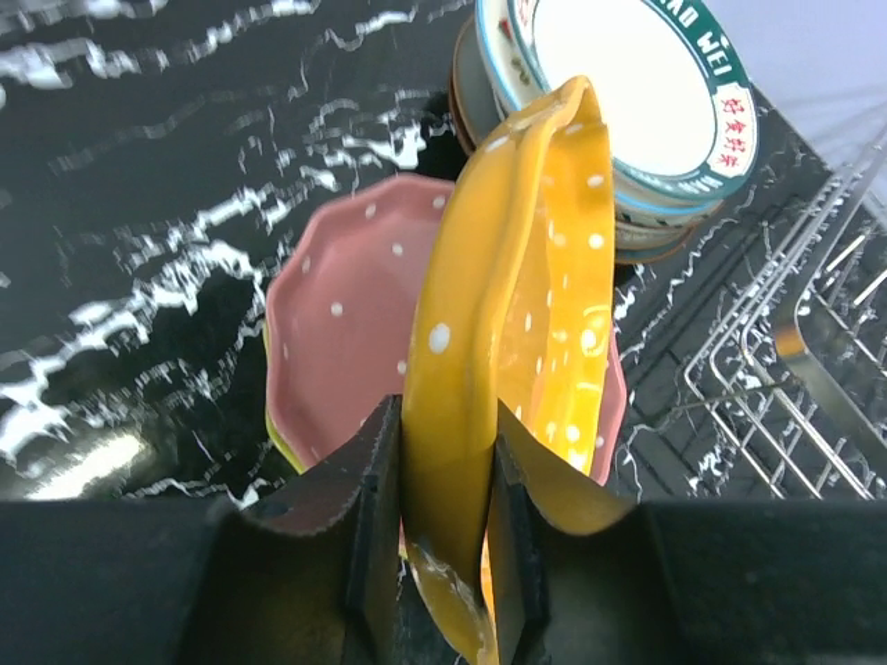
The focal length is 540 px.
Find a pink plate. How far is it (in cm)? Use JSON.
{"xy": [343, 298], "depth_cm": 26.5}
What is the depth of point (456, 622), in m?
0.12
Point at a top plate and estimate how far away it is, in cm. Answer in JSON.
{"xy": [652, 54], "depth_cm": 36.8}
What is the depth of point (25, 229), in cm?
25.2
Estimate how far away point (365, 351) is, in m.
0.26
